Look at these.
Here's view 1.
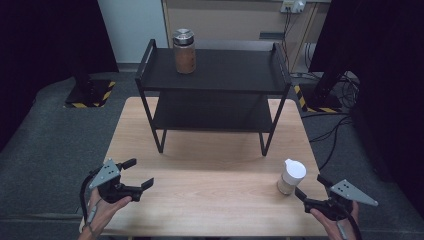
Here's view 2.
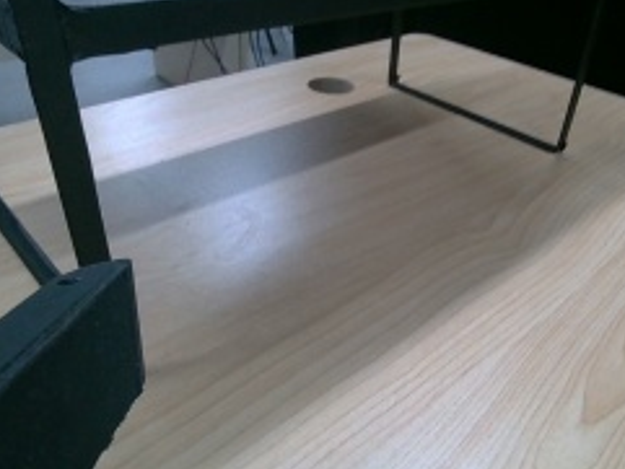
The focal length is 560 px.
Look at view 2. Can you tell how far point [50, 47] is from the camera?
About 17.1 centimeters from the camera.
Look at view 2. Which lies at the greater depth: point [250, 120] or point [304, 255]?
The farther one is point [250, 120].
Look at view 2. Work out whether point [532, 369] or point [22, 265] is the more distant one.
Point [22, 265] is the farther one.
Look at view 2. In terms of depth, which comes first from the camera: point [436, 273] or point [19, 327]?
Point [19, 327].
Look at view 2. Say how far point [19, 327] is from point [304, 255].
My estimate is 28.0 centimeters.
